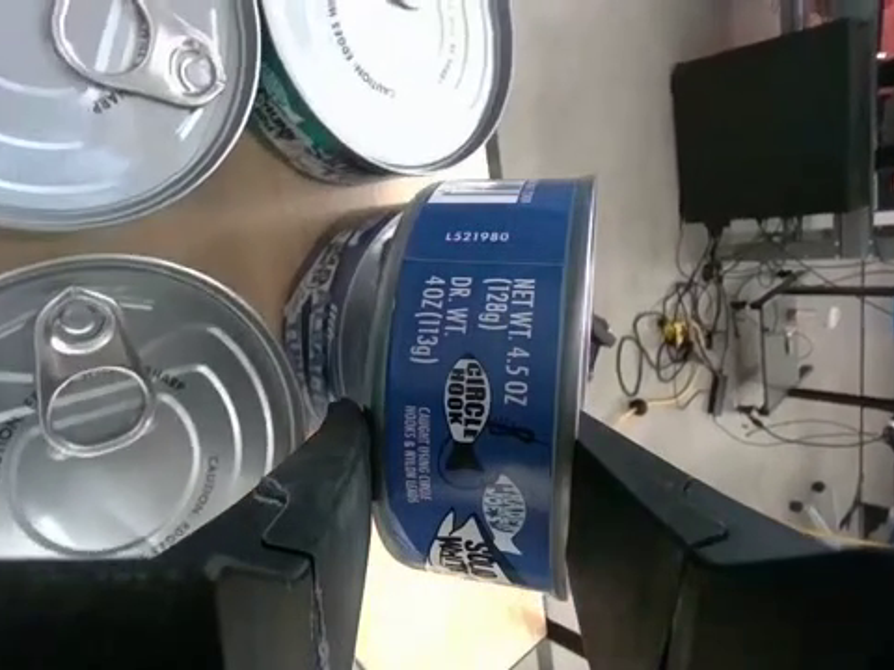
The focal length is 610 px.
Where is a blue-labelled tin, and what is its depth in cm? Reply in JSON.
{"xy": [479, 347], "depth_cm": 9.4}
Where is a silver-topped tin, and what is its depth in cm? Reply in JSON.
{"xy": [73, 415], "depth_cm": 11.4}
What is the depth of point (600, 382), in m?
2.042
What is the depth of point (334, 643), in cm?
7.0
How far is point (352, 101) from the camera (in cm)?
15.0
